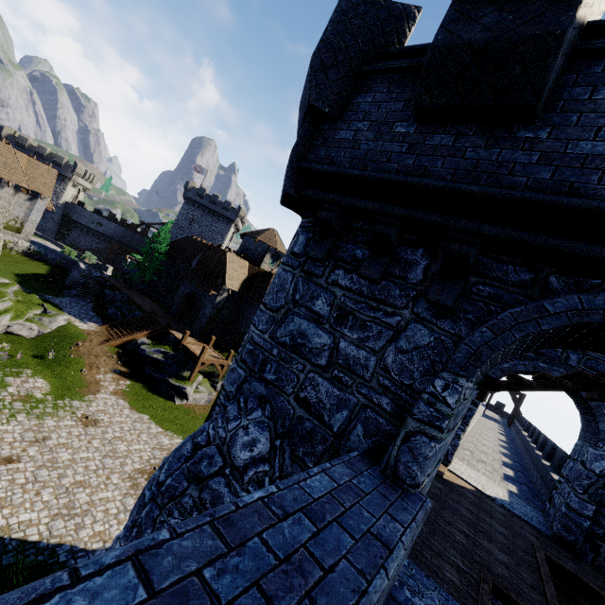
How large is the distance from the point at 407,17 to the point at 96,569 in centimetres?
718

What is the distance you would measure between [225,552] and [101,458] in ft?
60.8

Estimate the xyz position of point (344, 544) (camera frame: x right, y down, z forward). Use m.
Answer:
(0.29, 1.69, 2.12)

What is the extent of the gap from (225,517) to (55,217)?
222 feet

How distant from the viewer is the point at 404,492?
3295 millimetres

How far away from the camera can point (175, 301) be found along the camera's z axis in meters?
32.9

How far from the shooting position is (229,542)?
5.61ft

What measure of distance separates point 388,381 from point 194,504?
320 centimetres

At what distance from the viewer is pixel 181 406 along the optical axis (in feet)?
78.5

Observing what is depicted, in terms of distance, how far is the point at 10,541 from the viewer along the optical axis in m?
10.7

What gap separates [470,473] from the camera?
10594 millimetres

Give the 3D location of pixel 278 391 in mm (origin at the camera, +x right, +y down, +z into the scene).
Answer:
(-378, 1400, 4742)

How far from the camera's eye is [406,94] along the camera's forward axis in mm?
4270

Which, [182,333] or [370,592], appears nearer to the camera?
[370,592]

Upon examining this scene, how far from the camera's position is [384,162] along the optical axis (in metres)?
4.18

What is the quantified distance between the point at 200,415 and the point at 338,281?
23.3 m

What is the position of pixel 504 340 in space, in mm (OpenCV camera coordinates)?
(2196, 417, 3291)

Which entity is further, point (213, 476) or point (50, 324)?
point (50, 324)

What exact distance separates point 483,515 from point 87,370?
25.1m

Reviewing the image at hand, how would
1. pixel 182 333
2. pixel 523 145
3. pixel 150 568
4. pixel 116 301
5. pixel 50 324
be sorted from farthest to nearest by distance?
pixel 116 301, pixel 182 333, pixel 50 324, pixel 523 145, pixel 150 568

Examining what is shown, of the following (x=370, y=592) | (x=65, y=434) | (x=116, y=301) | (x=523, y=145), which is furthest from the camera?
(x=116, y=301)

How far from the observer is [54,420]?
55.0 ft

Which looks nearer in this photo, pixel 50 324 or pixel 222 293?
pixel 50 324
